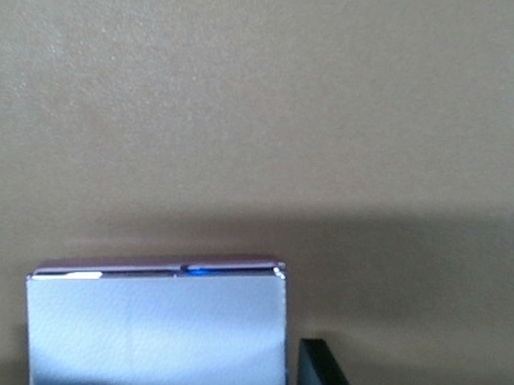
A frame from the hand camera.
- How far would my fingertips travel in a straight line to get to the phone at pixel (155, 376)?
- 11 millimetres
